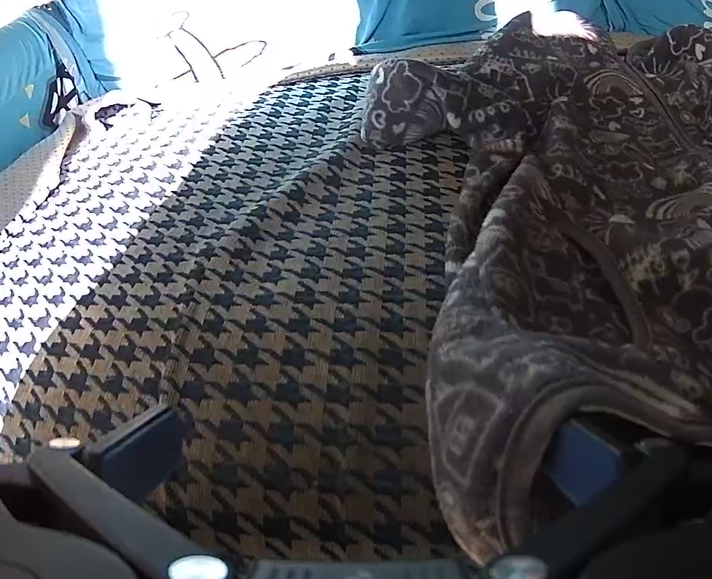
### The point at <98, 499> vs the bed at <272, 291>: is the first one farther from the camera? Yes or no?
No

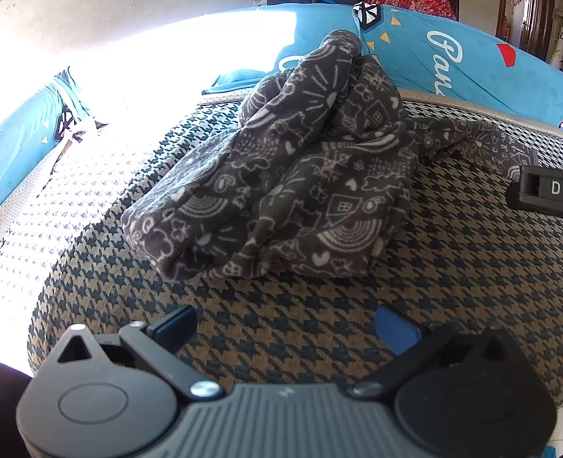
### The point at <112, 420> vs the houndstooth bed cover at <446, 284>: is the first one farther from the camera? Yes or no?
No

